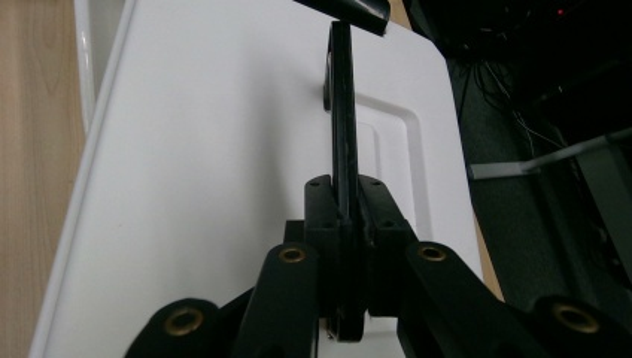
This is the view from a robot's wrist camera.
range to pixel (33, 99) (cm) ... 28.3
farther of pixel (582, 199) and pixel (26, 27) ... pixel (582, 199)
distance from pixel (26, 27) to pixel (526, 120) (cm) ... 198.0
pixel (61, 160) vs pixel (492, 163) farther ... pixel (492, 163)
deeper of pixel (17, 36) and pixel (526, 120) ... pixel (526, 120)
